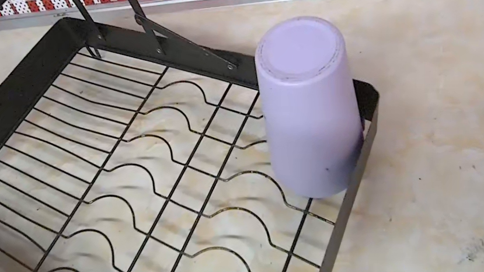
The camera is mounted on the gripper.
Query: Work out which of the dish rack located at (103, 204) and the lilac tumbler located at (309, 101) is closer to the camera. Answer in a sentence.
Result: Of the dish rack located at (103, 204) and the lilac tumbler located at (309, 101), the lower depth value goes to the lilac tumbler.
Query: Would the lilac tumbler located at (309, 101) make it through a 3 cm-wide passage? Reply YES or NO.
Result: NO
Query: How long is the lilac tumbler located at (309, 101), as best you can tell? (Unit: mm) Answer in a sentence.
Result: Taking its longest dimension, the lilac tumbler located at (309, 101) measures about 148 mm.
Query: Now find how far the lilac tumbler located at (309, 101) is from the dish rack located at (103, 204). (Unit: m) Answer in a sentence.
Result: The lilac tumbler located at (309, 101) lies at a distance from the dish rack located at (103, 204) of about 0.252 m.
